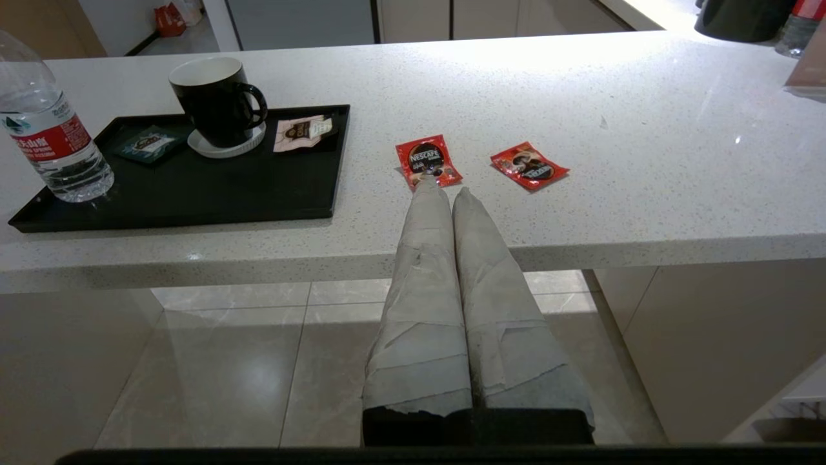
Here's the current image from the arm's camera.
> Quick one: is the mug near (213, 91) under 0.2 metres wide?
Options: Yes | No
Yes
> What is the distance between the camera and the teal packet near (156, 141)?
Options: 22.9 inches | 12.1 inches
22.9 inches
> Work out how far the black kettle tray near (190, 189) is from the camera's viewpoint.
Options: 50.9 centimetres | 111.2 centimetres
50.9 centimetres
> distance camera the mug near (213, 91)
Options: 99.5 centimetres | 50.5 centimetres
50.5 centimetres
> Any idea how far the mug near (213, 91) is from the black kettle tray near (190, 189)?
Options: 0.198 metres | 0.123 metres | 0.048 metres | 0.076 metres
0.123 metres
